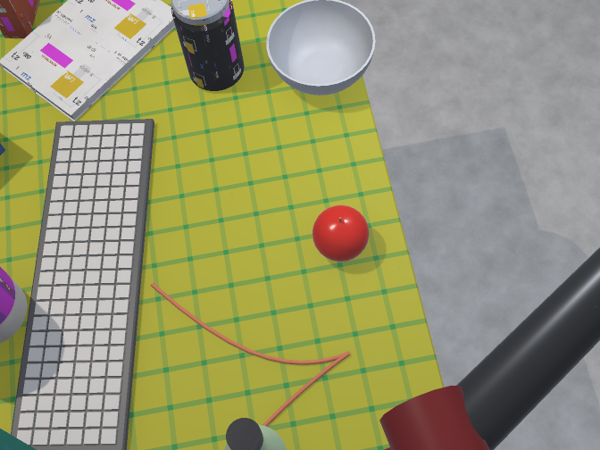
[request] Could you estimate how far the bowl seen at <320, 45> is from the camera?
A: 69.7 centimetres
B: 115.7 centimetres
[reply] B: 115.7 centimetres
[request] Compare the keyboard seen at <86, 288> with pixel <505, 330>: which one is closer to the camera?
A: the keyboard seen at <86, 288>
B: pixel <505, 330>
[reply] A: the keyboard seen at <86, 288>
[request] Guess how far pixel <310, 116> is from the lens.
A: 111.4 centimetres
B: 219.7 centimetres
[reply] A: 111.4 centimetres
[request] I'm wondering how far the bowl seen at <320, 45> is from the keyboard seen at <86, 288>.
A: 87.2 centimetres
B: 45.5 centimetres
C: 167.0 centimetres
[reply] B: 45.5 centimetres
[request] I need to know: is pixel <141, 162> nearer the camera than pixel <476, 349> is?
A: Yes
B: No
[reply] A: Yes
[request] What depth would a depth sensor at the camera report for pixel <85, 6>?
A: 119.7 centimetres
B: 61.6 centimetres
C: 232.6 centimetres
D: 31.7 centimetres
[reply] A: 119.7 centimetres
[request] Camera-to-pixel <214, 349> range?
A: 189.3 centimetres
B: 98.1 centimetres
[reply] B: 98.1 centimetres
